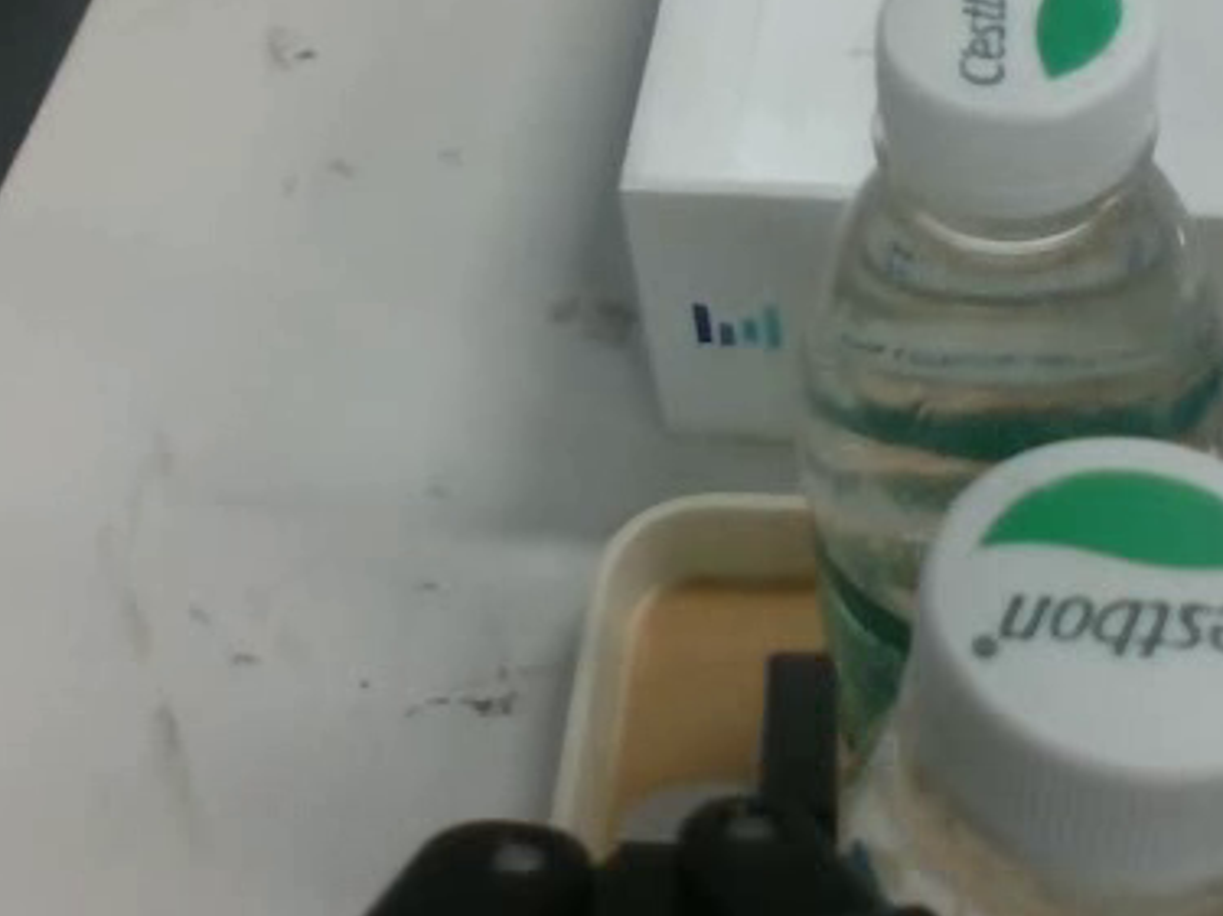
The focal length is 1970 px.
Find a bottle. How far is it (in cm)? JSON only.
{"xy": [1019, 295], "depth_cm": 23.5}
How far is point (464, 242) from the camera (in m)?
0.454
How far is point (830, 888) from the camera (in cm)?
12.7
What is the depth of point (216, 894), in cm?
36.3
